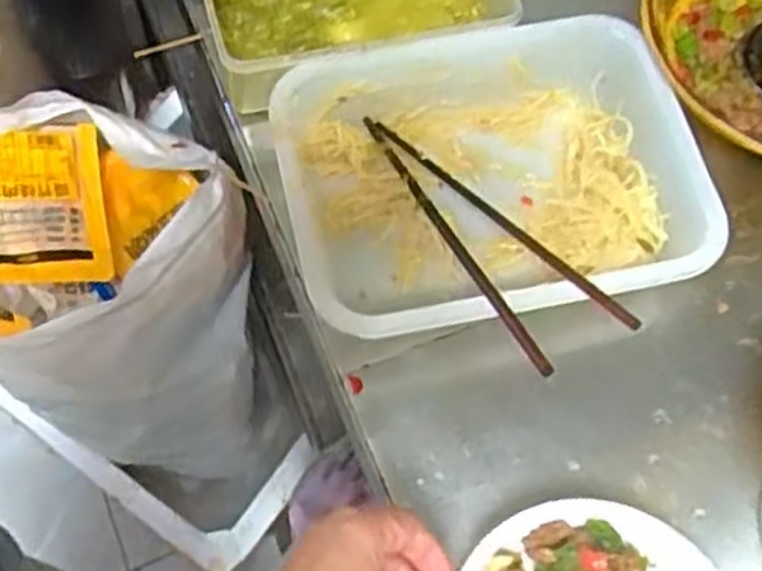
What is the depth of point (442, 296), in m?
0.627
